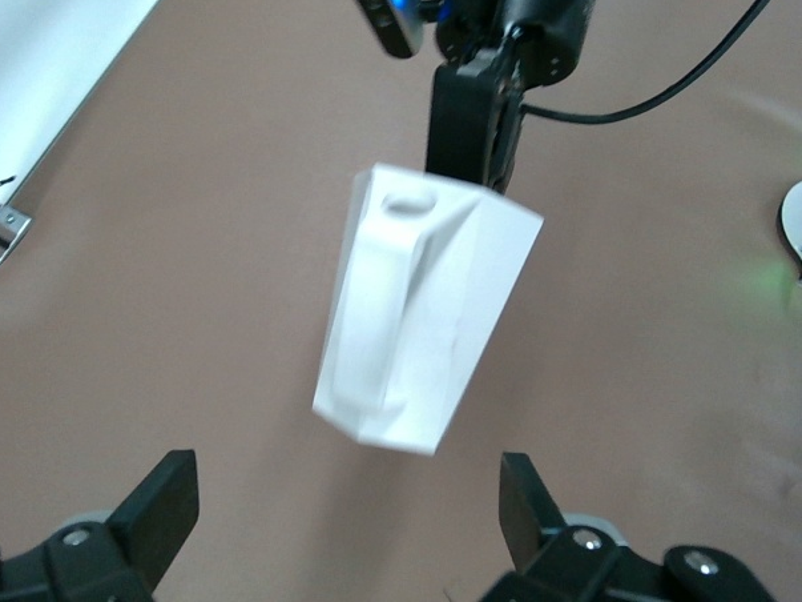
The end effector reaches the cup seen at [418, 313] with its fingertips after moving 27 millimeters right, 45 millimeters up and 73 millimeters forward.
